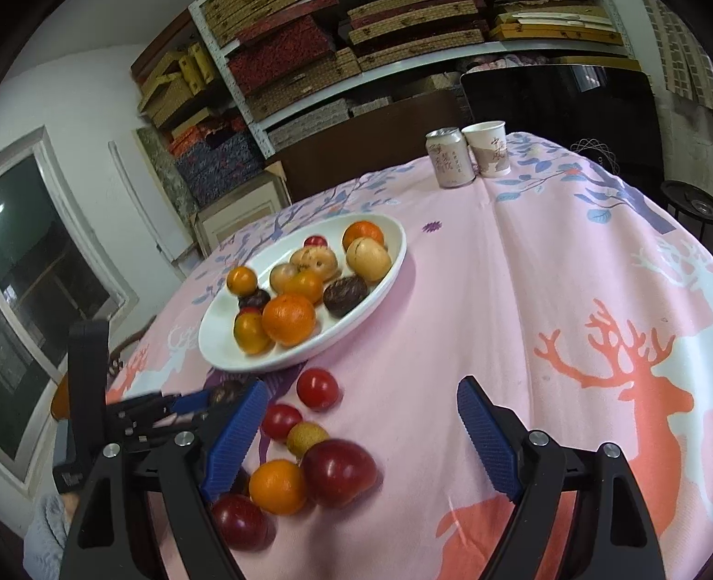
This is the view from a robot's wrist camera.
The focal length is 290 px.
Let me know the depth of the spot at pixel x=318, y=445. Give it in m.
~0.132 m
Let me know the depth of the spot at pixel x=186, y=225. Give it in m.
~1.431 m
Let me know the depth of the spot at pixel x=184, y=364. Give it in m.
~0.323 m
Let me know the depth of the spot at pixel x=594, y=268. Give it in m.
~0.168 m
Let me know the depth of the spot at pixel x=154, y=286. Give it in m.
~1.207 m
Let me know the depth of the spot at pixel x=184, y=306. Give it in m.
~0.478 m
